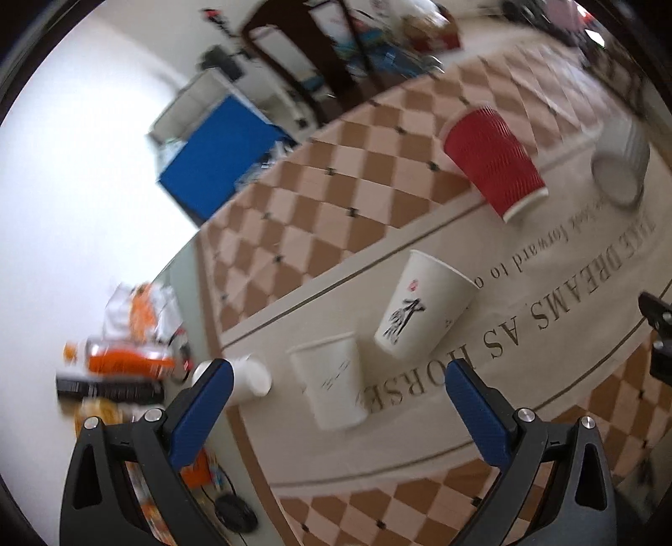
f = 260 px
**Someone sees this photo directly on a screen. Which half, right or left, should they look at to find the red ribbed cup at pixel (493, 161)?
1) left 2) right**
2

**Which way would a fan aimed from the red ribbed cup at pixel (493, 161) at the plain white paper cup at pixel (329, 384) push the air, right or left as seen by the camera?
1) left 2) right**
1

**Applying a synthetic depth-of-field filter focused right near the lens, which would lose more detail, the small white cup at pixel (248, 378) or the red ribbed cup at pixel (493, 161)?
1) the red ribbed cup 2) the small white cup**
2

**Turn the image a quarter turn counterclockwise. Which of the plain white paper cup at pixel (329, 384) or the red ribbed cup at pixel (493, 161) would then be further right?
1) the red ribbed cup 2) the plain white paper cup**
2

